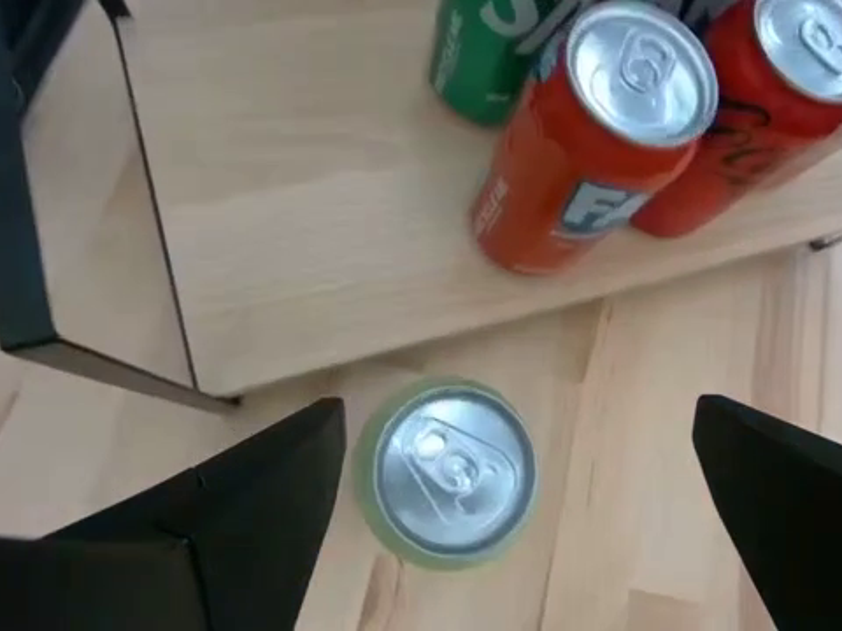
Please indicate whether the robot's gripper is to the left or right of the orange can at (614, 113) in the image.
left
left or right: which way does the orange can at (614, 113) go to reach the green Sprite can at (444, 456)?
left
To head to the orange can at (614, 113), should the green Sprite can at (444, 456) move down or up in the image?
up
